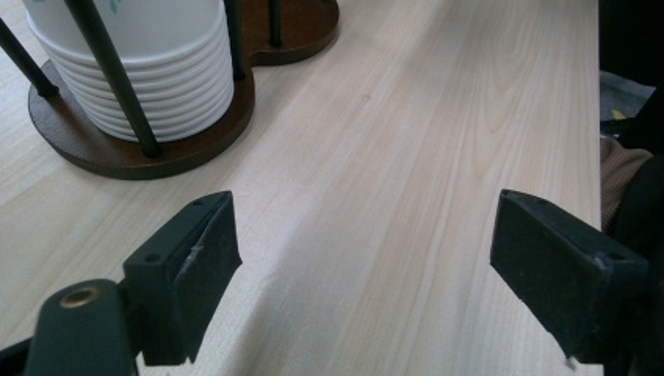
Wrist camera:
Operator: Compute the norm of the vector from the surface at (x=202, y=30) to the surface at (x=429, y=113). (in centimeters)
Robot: 13.9 cm.
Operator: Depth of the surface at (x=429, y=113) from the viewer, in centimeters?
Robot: 21.3 cm.
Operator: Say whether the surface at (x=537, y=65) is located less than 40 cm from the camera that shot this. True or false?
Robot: True.
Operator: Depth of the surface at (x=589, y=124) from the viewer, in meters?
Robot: 0.232 m.
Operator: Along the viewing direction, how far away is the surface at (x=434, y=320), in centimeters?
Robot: 14.7 cm.
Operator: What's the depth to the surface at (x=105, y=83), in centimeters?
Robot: 12.9 cm.
